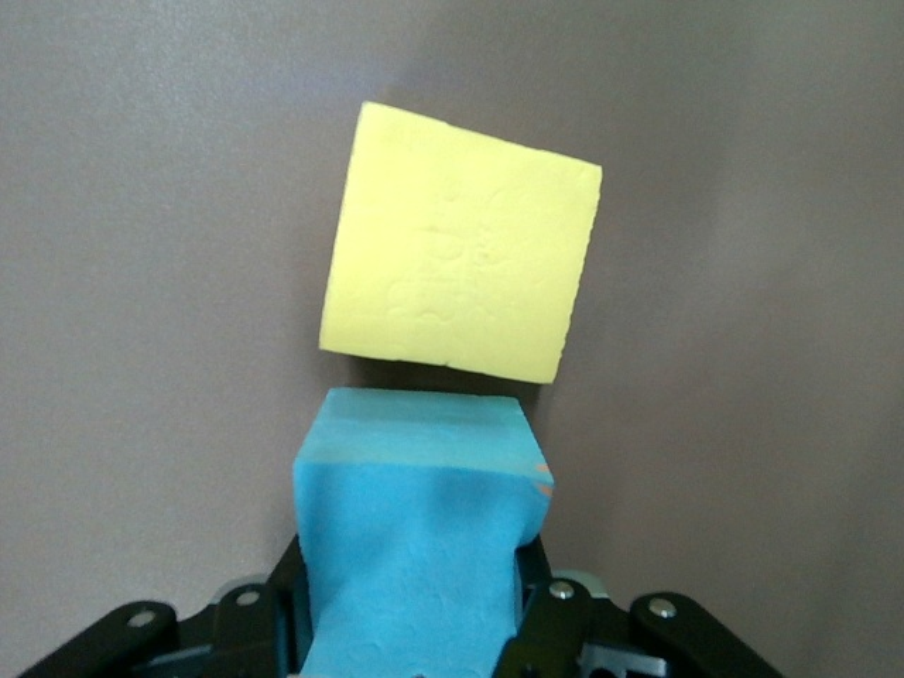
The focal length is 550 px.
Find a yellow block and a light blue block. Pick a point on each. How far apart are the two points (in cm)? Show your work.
Yellow block: pixel (459, 243), depth ≈ 13.3 cm
Light blue block: pixel (417, 544), depth ≈ 12.8 cm
Difference in the image plane ≈ 7.2 cm
Depth difference = 13.3 − 12.8 = 0.5 cm
Distance = √(difference in the image plane² + depth difference²) = √(7.2² + 0.5²) = 7.2 cm
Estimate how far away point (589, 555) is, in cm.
23.5
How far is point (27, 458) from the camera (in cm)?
18.2
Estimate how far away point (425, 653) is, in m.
0.133
